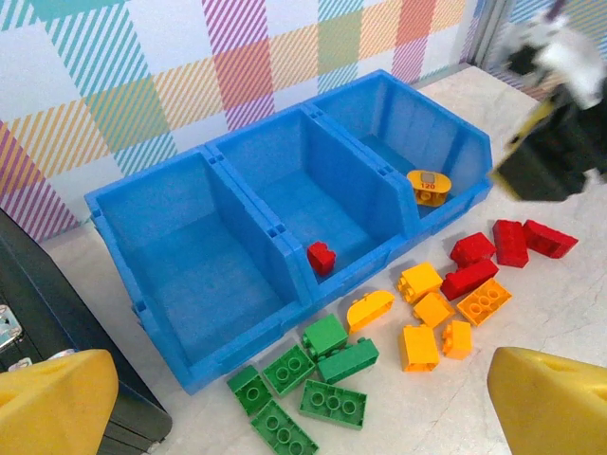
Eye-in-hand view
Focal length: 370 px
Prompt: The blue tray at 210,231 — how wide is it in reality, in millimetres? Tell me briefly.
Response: The width of the blue tray at 210,231 is 246 millimetres.

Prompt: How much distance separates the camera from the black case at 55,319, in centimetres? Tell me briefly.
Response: From the viewpoint of this photo, the black case at 55,319 is 23.0 centimetres away.

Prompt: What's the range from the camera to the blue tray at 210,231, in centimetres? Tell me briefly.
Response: The blue tray at 210,231 is at a depth of 52.3 centimetres.

